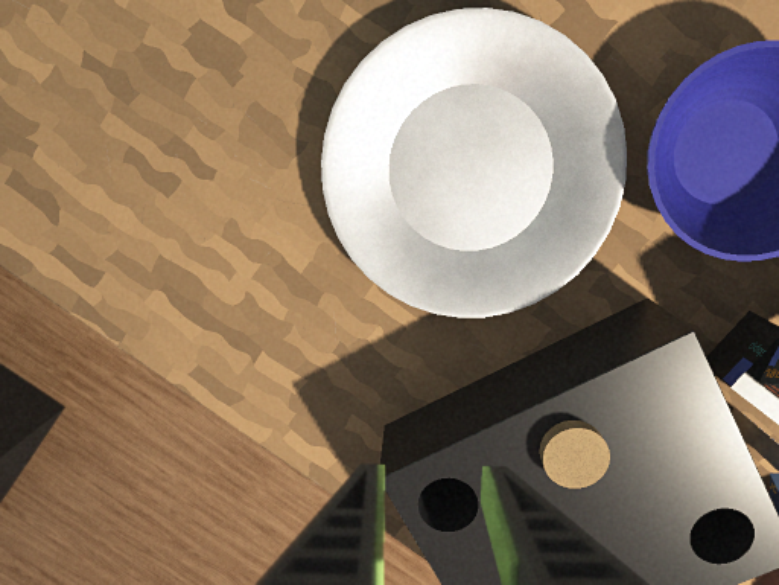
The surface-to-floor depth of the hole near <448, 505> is 3.9 cm.
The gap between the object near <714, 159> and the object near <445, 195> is 1.0 cm.
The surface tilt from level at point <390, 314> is 0°.
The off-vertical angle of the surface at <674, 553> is 90°.
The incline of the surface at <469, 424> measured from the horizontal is 90°.
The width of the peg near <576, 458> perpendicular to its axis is 3.2 cm.
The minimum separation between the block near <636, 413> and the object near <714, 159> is 3.5 cm.
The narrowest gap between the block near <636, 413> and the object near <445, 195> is 3.3 cm.
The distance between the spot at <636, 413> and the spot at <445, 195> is 15.0 cm.
